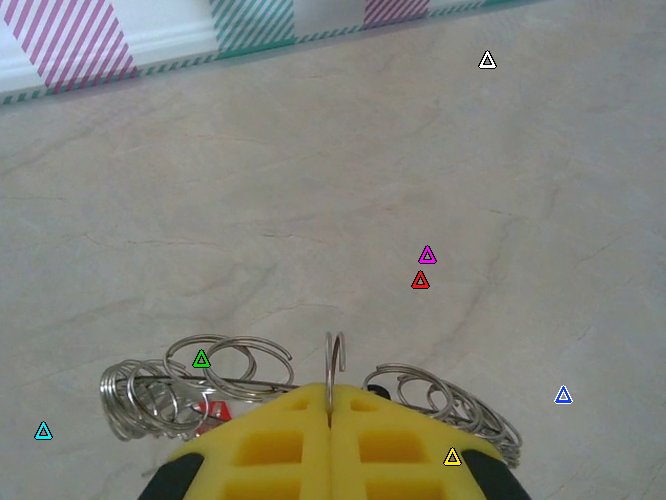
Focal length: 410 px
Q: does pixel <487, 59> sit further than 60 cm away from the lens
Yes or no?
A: No
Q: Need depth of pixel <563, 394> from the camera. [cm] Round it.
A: 27 cm
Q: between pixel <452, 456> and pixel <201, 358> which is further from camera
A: Pixel <201, 358>
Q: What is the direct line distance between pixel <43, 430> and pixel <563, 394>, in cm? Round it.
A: 33 cm
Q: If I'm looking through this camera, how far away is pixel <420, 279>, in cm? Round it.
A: 31 cm
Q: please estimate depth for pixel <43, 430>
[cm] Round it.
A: 24 cm
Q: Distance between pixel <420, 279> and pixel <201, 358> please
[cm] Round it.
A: 17 cm
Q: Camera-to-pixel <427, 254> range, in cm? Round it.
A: 32 cm
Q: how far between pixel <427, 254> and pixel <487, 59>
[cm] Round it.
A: 27 cm
